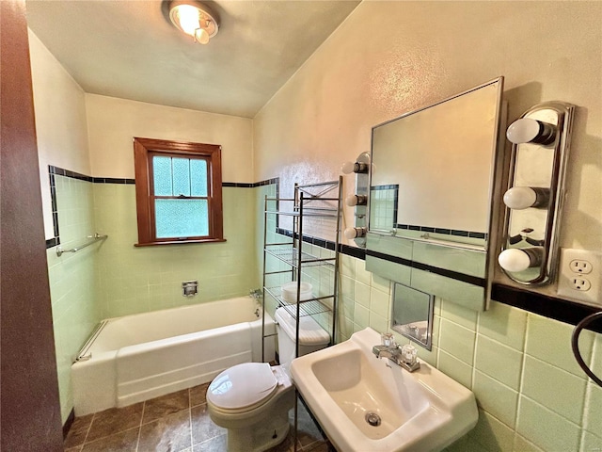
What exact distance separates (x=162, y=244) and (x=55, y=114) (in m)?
1.30

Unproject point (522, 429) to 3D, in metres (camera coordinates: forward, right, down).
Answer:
(0.71, 0.64, 0.59)

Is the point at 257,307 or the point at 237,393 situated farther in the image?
the point at 257,307

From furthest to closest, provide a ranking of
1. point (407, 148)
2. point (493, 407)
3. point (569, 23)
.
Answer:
point (407, 148) → point (493, 407) → point (569, 23)

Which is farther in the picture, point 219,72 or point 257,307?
point 257,307

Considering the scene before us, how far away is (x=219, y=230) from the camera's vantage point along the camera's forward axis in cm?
275

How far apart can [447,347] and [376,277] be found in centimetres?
39

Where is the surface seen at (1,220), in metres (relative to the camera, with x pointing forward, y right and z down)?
(0.42, -0.52, -0.01)

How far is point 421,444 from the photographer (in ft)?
2.30

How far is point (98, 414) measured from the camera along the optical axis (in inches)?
69.2

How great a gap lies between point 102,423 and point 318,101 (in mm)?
2643

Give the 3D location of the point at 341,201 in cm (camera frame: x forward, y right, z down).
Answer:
(142, 24, -14)

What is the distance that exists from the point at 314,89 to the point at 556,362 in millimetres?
1699

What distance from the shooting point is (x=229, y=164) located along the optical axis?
9.02 ft

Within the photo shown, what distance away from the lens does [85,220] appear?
206 centimetres

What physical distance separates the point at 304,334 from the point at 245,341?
2.87ft

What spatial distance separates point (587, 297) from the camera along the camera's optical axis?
1.90 ft

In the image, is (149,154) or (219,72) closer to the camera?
(219,72)

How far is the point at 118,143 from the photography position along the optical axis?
2314mm

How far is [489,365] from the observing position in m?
0.77

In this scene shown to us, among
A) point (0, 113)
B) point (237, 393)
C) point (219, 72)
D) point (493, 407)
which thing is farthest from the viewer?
point (219, 72)

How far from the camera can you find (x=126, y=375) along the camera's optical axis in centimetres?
184

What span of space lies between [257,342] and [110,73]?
2.48 meters
